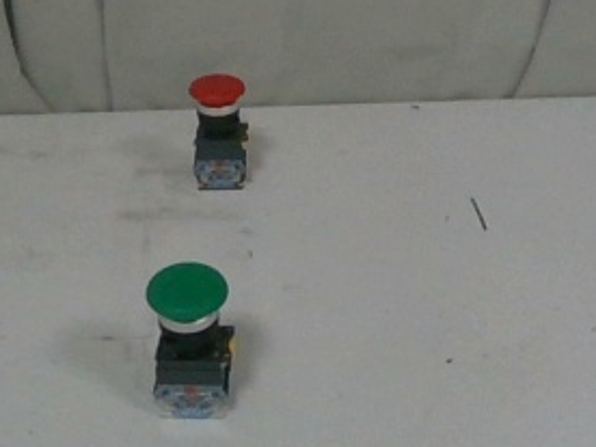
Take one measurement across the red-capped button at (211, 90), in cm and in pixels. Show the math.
Physical span ≈ 3.6 cm
Edge pixels: (191, 90), (245, 90)
Apparent span = 245 − 191 = 54 px
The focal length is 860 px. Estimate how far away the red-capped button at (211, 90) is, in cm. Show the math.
Distance = focal length × physical span / apparent span = 860 × 3.6 / 54 = 57.3 cm
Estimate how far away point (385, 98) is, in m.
0.705
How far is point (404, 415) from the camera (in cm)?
43.2
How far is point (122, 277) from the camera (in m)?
0.529
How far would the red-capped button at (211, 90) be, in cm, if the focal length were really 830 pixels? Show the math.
Distance = focal length × physical span / apparent span = 830 × 3.6 / 54 = 55.3 cm
